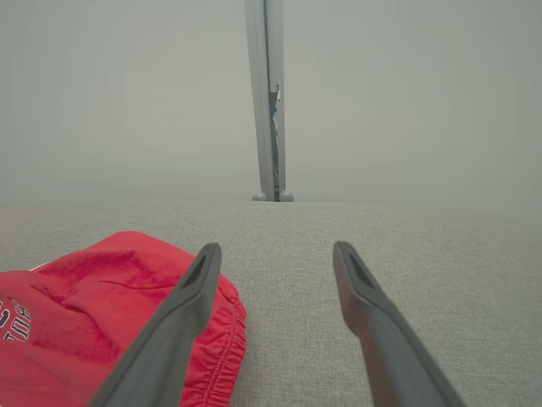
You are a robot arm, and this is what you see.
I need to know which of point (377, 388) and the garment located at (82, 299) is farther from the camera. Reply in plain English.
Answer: Of the pair point (377, 388) and the garment located at (82, 299), the one farther out is the garment located at (82, 299).
